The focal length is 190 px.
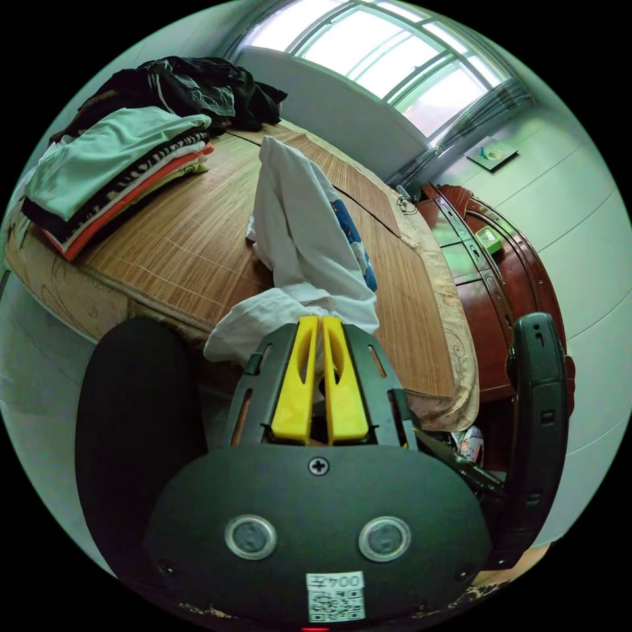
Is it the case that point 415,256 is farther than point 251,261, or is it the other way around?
point 415,256

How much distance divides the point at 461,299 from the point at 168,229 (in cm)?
194.7

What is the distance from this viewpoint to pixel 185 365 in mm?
328

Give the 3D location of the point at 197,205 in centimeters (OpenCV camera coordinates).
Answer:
(-40.7, -38.5, 46.1)

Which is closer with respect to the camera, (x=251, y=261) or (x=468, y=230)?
(x=251, y=261)

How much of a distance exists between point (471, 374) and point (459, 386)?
6.23 inches

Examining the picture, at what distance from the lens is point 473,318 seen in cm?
122.2

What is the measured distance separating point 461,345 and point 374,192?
5.455ft

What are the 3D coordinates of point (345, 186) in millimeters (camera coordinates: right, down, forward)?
(194, -1028, 1189)

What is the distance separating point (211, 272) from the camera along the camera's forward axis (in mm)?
423

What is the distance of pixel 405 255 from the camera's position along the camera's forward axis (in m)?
1.251

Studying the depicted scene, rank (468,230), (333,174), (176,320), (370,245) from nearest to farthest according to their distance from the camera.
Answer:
1. (176,320)
2. (370,245)
3. (333,174)
4. (468,230)

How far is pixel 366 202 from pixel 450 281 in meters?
1.017

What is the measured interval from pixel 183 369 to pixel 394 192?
3.035m

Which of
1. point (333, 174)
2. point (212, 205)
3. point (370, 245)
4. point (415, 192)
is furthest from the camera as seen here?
point (415, 192)

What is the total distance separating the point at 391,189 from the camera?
2172 mm

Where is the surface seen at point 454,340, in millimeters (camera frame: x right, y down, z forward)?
(941, 136, 1096)

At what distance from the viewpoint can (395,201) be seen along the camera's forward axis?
1.957 meters

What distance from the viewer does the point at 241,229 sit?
53.4cm

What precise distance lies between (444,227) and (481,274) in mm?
891

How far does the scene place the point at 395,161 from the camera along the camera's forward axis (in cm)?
257.1

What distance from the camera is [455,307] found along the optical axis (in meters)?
1.268

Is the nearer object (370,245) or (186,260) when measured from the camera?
(186,260)
